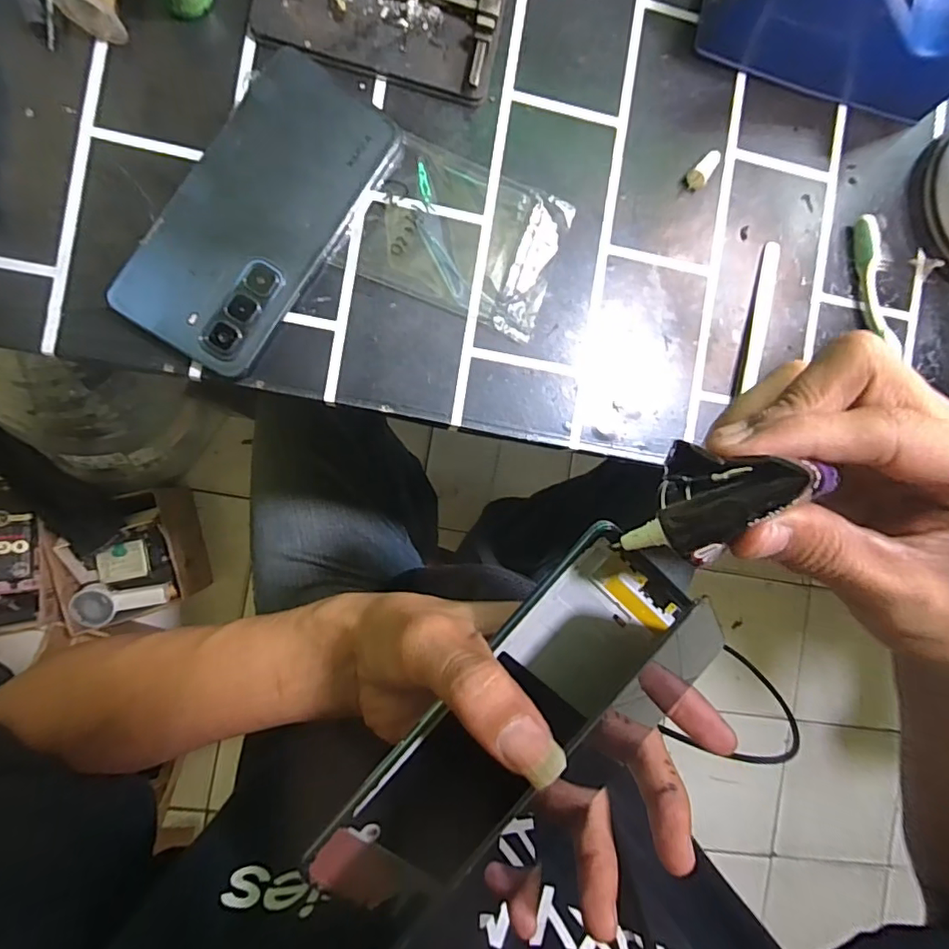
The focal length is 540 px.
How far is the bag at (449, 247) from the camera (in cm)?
30.4
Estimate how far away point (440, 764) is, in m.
0.196
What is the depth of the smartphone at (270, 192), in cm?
28.4
